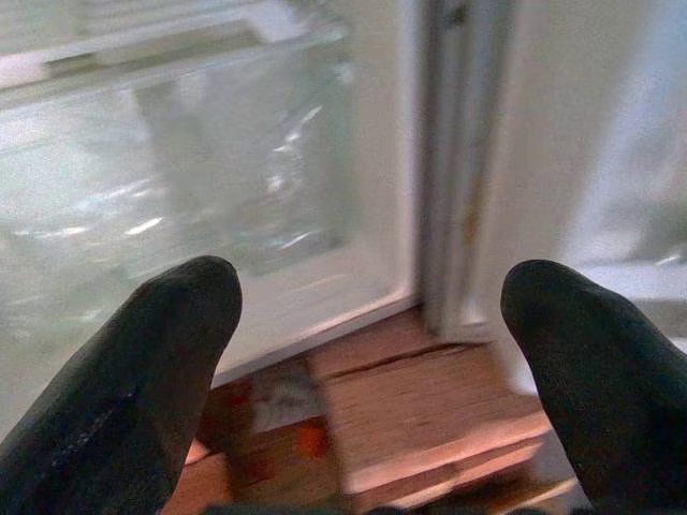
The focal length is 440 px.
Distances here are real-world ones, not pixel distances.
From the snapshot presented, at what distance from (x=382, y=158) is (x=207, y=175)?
0.487ft

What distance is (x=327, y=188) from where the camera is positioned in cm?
42.5

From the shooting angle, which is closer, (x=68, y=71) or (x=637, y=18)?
(x=637, y=18)

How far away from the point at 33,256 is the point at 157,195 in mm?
121

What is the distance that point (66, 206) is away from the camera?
0.352 m

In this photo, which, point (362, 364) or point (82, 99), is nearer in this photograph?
point (82, 99)

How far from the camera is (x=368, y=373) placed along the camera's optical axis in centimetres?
44.1

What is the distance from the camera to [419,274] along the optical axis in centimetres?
40.4

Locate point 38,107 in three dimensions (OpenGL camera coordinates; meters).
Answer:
(-0.201, 0.097, -0.282)

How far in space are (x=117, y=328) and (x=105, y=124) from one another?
0.298 m

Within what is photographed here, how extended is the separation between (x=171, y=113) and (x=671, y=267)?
1.140 feet

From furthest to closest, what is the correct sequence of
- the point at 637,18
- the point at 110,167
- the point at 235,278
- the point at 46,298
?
the point at 46,298, the point at 110,167, the point at 637,18, the point at 235,278

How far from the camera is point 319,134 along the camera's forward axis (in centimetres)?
38.2

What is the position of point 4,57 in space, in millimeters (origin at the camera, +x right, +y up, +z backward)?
(-213, 124, -270)

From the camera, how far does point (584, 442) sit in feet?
0.248

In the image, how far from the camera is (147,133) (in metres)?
0.328

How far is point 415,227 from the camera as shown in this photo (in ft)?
1.212

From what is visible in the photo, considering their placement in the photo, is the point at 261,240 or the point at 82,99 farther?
the point at 261,240

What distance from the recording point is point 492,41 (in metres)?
0.231

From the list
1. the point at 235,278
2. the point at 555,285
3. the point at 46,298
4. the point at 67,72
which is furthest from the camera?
the point at 46,298

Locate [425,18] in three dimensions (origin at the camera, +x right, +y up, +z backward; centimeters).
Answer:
(4.5, 14.1, -25.6)

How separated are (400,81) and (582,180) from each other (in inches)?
5.74

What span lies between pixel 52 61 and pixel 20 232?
15.7 cm
